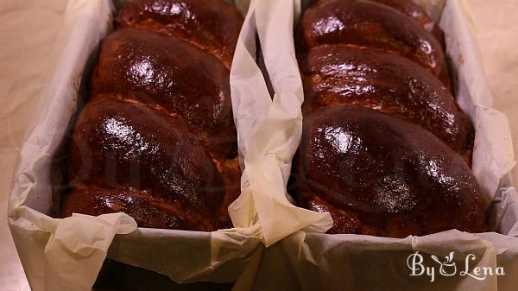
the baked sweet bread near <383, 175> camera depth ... 53 cm
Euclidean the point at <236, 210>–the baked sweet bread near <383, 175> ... 9 cm
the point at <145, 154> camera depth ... 53 cm
